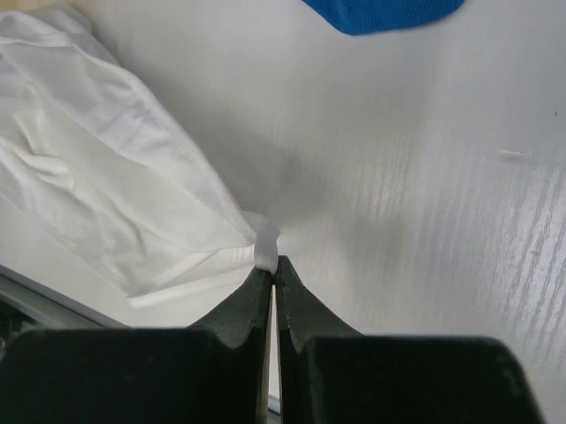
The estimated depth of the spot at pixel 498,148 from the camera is 16.2 cm.
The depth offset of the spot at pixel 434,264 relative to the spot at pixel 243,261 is -4.6 cm.
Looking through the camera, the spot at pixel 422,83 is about 17.4 cm away.
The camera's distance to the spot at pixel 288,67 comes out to 20.4 cm.
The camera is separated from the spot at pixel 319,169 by 20.2 cm.
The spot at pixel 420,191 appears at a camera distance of 17.9 cm.
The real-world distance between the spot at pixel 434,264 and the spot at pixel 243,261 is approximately 11.4 cm.
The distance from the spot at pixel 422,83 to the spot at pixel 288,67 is 7.6 cm.
